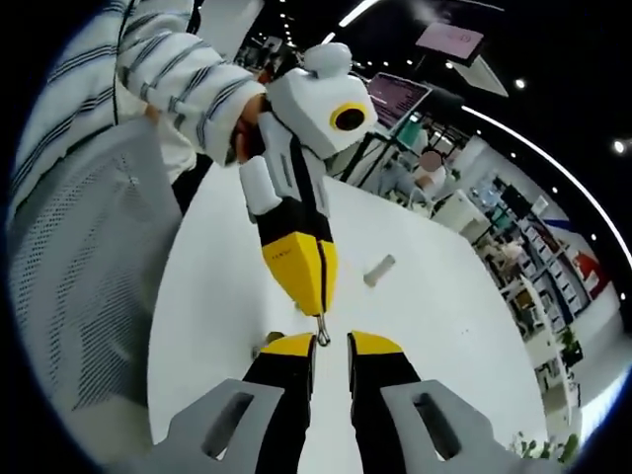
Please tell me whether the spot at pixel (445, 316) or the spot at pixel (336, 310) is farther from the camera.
The spot at pixel (445, 316).
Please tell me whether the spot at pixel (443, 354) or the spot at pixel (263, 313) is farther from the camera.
The spot at pixel (443, 354).
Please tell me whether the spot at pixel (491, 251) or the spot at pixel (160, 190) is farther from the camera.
The spot at pixel (491, 251).
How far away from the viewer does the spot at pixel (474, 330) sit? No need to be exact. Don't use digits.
Four hundred fifteen millimetres.
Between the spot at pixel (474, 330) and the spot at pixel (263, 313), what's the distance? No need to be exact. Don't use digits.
Five hundred twenty-three millimetres.
